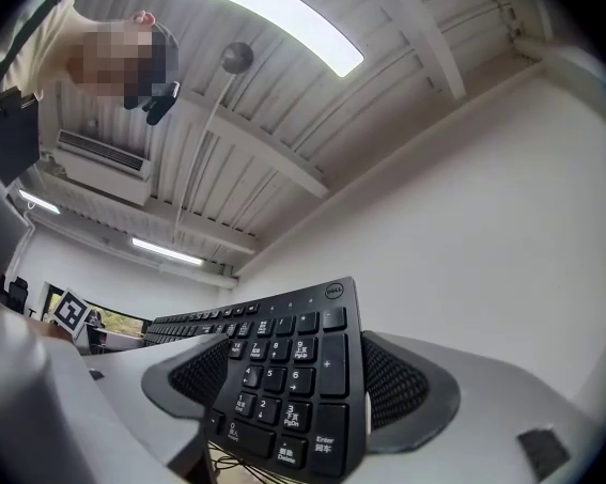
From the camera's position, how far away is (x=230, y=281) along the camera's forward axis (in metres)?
3.38

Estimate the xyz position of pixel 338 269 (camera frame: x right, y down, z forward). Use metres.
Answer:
(0.336, 0.262, 1.506)

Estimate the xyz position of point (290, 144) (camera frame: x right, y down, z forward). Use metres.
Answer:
(-0.131, -1.062, 1.628)

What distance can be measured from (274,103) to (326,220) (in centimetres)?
132.7

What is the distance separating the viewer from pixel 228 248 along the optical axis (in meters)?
3.25

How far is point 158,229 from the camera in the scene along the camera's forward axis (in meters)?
2.57

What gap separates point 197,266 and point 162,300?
3.599 feet

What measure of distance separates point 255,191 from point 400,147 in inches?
69.89

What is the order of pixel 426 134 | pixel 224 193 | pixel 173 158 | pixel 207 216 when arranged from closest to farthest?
1. pixel 426 134
2. pixel 173 158
3. pixel 224 193
4. pixel 207 216

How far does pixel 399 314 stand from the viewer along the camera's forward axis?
3.177 ft

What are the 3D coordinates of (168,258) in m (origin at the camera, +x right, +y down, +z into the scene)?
(-2.735, 0.295, 2.687)

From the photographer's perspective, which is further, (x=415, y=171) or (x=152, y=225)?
(x=152, y=225)

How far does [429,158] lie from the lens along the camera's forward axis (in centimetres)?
111.9

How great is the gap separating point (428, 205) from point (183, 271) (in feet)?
12.87

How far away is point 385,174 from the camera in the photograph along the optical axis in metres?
1.43

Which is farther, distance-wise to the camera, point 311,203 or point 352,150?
point 311,203

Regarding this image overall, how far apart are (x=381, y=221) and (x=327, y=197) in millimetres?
715

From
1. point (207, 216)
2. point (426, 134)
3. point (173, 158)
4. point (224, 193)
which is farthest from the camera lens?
point (207, 216)

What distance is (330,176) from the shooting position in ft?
6.21

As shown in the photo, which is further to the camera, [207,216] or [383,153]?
[207,216]

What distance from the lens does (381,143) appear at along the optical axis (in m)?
1.45

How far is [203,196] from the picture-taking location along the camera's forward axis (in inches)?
81.88

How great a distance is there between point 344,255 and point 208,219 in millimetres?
2221
